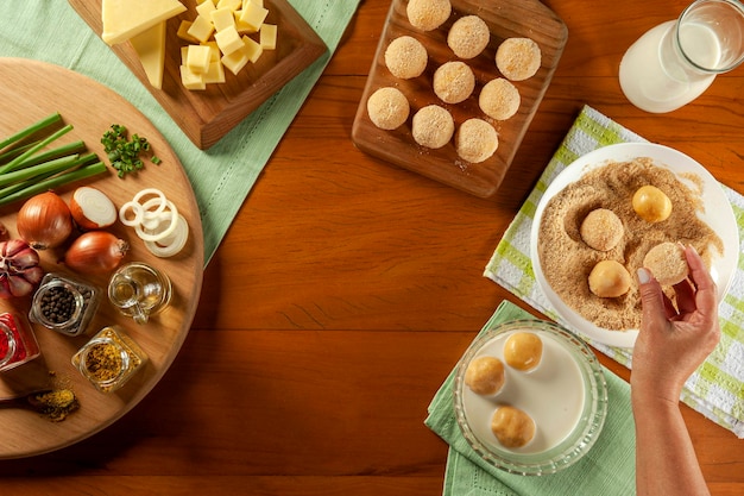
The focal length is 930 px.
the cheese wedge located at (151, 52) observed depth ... 39.3 in.
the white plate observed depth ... 39.7 in.
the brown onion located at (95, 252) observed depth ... 38.5 in.
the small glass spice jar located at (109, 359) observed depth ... 38.6 in.
